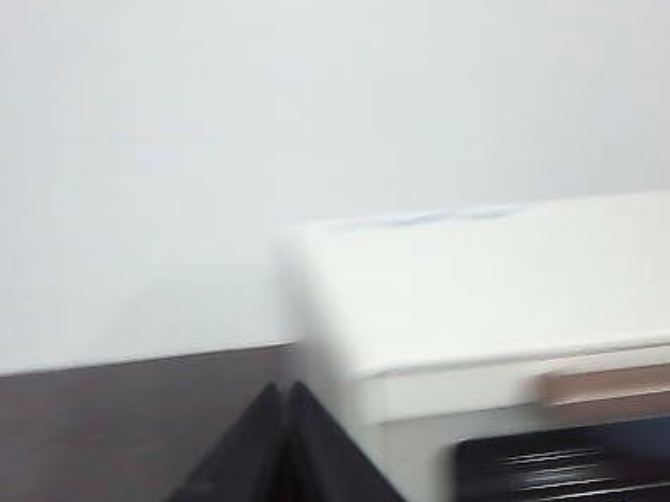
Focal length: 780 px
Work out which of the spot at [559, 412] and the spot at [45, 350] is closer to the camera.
The spot at [559, 412].

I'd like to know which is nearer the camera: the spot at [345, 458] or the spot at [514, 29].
The spot at [345, 458].

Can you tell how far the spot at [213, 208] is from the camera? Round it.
75 cm.

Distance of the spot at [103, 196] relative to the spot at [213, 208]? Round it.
10 cm.

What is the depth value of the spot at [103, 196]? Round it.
73 cm.

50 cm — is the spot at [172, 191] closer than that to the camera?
Nope.

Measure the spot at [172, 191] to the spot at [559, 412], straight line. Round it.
48 cm.

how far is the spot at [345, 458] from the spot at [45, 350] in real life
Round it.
73 cm.

